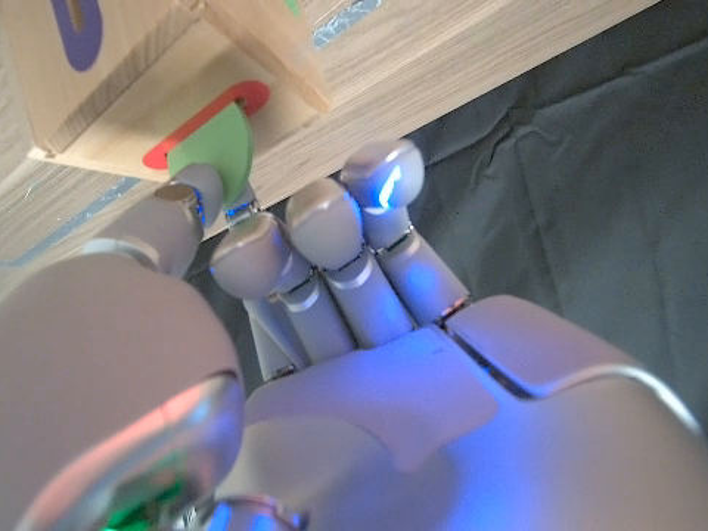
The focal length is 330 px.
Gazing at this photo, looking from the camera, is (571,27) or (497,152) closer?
(571,27)

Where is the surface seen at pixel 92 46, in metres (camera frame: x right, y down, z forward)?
(-0.081, -0.062, 0.095)

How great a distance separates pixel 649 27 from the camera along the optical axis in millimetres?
412

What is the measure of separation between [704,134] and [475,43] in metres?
0.29

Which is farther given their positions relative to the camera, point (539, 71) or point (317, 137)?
point (539, 71)

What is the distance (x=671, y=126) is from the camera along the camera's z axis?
41.4 cm

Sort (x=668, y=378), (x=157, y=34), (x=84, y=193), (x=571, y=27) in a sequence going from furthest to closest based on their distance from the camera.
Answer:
(x=668, y=378) → (x=571, y=27) → (x=84, y=193) → (x=157, y=34)

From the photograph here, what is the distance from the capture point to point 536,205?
45.9 centimetres

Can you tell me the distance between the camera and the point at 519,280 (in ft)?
1.54

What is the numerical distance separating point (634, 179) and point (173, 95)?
1.659 ft

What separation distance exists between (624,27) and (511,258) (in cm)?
26.7

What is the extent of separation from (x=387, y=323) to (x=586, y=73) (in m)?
0.49

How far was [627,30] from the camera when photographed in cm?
41.8

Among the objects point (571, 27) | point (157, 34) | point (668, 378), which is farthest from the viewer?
point (668, 378)

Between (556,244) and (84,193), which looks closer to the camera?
(84,193)

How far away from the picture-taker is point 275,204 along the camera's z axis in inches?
21.24

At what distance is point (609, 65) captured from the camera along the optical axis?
0.43 metres

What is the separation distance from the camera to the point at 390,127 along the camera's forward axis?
43.3 cm

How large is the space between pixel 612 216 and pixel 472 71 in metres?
0.24

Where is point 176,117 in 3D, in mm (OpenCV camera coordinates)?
(-66, -51, 117)

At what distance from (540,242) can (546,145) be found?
114 mm

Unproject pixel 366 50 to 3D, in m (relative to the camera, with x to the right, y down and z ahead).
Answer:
(0.009, -0.158, 0.270)

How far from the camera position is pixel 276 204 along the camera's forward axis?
0.54 m
